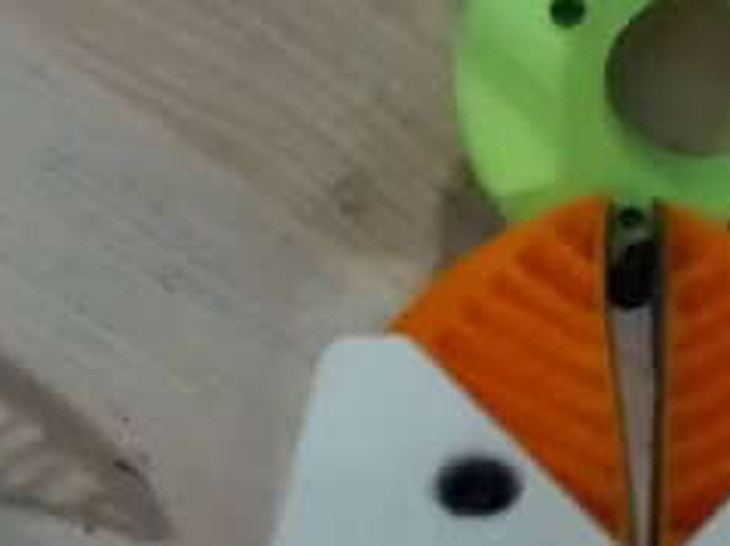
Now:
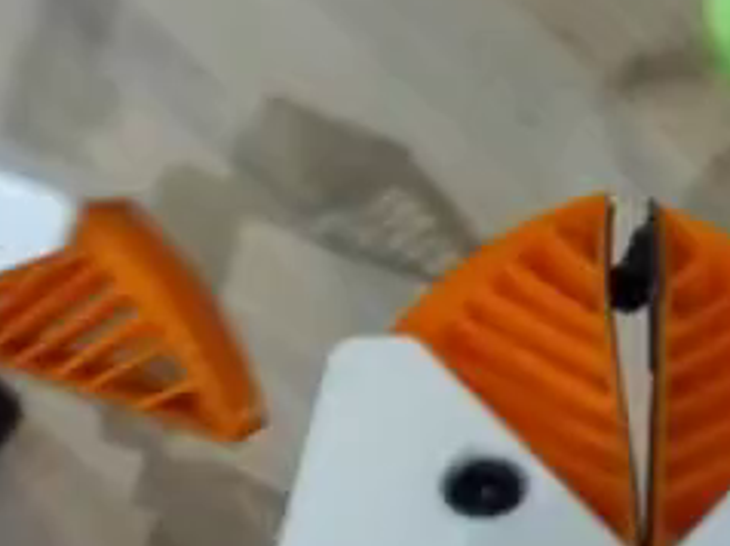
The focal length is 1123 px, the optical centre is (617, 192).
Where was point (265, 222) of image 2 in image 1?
out of view
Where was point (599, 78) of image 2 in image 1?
[288, 212]
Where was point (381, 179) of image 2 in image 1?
out of view
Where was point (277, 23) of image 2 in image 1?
out of view
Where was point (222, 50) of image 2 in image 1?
out of view
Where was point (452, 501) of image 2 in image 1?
on the gripper
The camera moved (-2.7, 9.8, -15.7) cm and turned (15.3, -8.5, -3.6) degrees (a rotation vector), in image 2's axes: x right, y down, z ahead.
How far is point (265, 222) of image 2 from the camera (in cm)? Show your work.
In image 1: out of view, so can't triangulate
Depth ≈ 40.1 cm
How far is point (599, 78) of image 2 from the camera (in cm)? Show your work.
In image 1: (288, 212)
Lens distortion: small
With the camera's turn undone = (288, 212) rotated by (-15.3, 8.5, 3.6) degrees = (444, 499)
Shift in y = 499 - 78 = 421 px
Pixels from centre = 499 - 192 = 307 px
Depth = (focal length · move down - pixels from centre · move ahead) / shift = (1123 · 9.8 - 307 · (-15.7)) / 421 = (11005.4 - (-4819.9)) / 421 = 15825.3 / 421 = 37.6 cm
